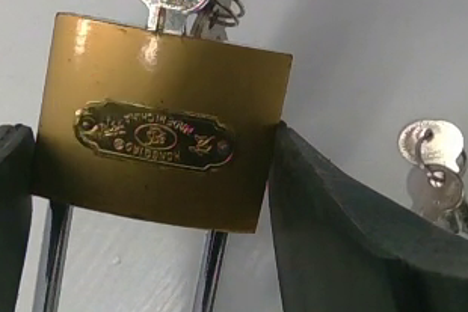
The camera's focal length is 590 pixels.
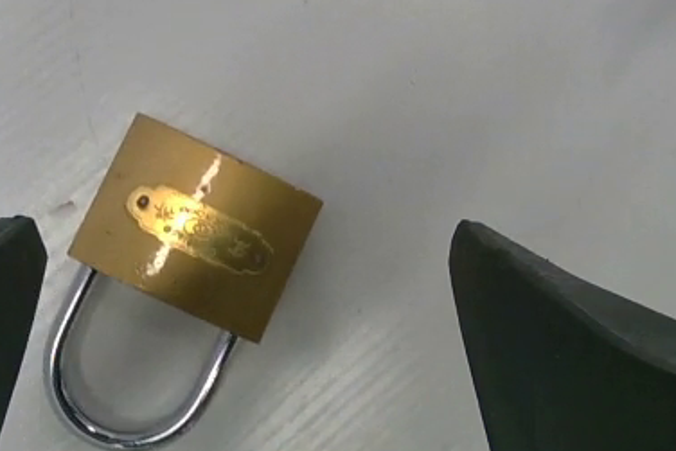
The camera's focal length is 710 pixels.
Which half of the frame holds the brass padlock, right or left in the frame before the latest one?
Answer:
left
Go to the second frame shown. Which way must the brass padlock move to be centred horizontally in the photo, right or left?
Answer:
right
